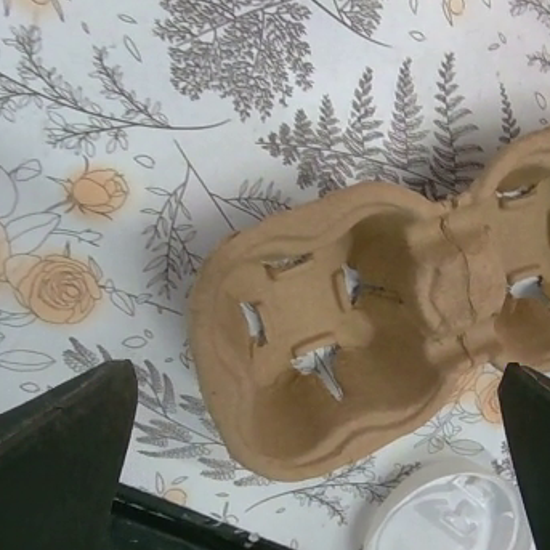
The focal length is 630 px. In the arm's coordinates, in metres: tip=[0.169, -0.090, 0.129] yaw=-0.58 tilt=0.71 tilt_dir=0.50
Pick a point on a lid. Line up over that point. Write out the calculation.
Lid: pixel (449, 539)
Going straight down, the gripper lands at: (228, 293)
Error right in the picture ≈ 0.116 m
Error up in the picture ≈ -0.148 m
Picture right, in the arm's axes = (cos(yaw), sin(yaw)) = (cos(-0.58), sin(-0.58)) = (0.836, -0.548)
Picture up, in the arm's axes = (-sin(yaw), cos(yaw)) = (0.548, 0.836)
Move = error right * picture right + error up * picture up = 0.116 * (0.836, -0.548) + (-0.148) * (0.548, 0.836) = (0.016, -0.187) m
Target = tip + move = (0.169, -0.090) + (0.016, -0.187) = (0.185, -0.277) m
Distance to move = sqrt(0.016^2 + (-0.187)^2) = 0.188 m
Lined up already (within 0.02 m)? 0.188 >= 0.02, so no
